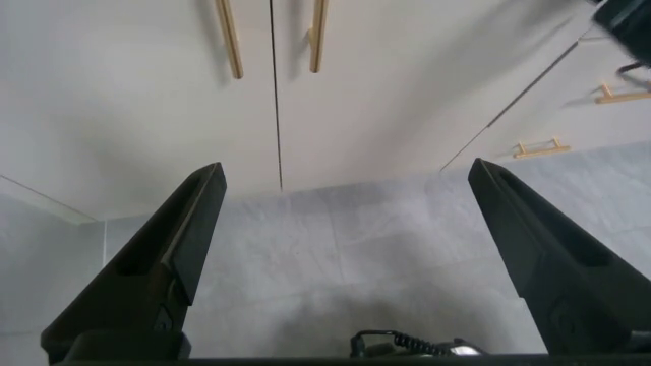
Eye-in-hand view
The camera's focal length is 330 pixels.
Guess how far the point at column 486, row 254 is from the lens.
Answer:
88.4 centimeters
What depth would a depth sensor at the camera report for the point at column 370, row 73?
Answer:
42.5 centimeters
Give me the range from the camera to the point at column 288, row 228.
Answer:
84.8 centimeters
